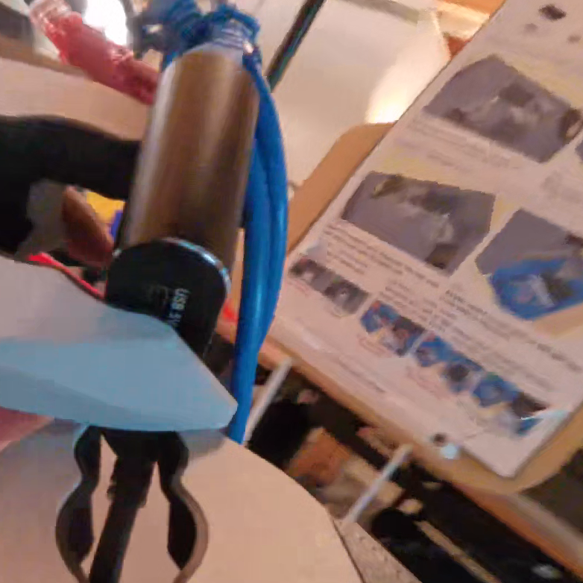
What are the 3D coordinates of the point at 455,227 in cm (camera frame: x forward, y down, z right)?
(61.9, -4.2, 13.2)

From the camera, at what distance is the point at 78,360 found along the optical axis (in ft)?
0.33

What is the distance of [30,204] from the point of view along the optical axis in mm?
158

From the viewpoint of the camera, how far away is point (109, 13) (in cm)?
85.1

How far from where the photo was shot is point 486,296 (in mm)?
585

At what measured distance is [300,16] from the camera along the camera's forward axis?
182.5 centimetres

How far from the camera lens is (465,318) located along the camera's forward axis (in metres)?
0.58

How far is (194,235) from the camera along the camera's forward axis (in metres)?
0.10

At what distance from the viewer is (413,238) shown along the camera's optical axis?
0.62m

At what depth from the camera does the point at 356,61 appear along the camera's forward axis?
5.50 meters
